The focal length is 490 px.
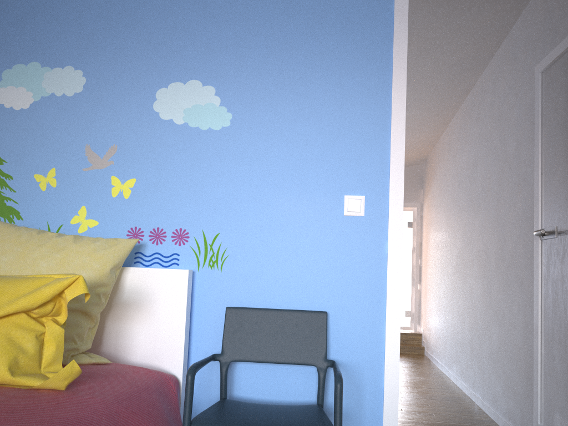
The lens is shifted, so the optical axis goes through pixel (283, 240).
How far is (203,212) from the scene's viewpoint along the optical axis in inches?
79.1

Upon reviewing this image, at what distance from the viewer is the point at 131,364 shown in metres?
1.91

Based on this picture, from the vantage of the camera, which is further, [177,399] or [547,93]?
[547,93]

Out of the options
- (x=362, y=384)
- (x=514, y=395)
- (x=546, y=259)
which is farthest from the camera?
(x=514, y=395)

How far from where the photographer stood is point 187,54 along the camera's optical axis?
2.07 meters

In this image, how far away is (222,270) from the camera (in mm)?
1979

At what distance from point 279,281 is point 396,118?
789mm

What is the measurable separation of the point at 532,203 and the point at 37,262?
3.01 m

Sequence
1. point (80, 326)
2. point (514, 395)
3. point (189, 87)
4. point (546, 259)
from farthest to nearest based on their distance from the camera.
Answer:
point (514, 395)
point (546, 259)
point (189, 87)
point (80, 326)

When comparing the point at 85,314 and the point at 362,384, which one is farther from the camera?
the point at 362,384

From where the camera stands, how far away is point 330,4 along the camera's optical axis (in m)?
2.01

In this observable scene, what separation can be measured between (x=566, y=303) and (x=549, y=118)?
1001mm

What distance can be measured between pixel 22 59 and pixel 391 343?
1.99 m

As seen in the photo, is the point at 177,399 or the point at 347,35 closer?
the point at 177,399

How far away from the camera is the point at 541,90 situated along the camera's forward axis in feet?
9.12

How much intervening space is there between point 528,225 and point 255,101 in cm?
229

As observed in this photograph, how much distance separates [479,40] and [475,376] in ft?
9.77

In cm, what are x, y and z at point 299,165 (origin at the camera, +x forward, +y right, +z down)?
(197, 6, -30)

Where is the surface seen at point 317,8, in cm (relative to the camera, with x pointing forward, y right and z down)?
(202, 14, -95)

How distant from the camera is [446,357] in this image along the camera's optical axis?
5916 mm

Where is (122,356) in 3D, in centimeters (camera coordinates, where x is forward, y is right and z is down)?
(191, -63, 45)

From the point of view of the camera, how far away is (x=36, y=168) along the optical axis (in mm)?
2121

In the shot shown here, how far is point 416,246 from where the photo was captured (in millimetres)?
8235
